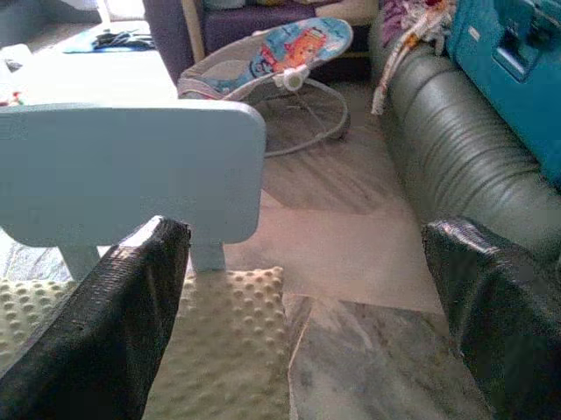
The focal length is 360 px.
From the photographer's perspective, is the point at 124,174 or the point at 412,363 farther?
the point at 412,363

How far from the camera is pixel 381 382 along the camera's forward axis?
799 millimetres

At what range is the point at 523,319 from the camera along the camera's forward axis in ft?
0.209

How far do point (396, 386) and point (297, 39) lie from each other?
124.3cm

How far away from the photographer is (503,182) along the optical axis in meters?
0.602

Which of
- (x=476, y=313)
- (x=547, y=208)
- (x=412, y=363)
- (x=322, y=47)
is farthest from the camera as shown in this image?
(x=322, y=47)

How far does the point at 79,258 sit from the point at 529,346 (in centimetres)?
55.6

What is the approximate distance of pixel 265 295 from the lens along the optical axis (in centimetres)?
48.8

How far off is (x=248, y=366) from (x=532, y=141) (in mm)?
583

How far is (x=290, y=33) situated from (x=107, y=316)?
154.7 centimetres

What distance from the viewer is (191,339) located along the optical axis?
43.7 cm

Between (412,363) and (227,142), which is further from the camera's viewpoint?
(412,363)

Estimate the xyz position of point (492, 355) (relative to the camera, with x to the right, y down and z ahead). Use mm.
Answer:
(43, 30, 73)

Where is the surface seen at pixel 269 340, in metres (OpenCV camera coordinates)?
(-0.014, 0.164, 0.439)

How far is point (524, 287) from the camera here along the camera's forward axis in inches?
2.55

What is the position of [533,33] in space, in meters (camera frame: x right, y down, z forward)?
(0.423, -0.292, 0.602)

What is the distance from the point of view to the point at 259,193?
17.51 inches

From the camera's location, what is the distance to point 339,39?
128.2 cm

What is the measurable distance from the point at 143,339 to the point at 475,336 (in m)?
0.071

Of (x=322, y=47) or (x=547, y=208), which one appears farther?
(x=322, y=47)

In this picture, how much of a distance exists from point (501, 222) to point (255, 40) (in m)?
1.200

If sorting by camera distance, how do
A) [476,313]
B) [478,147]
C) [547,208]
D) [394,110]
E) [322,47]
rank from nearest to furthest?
[476,313] < [547,208] < [478,147] < [394,110] < [322,47]

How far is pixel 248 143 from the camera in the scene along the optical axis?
0.408 meters
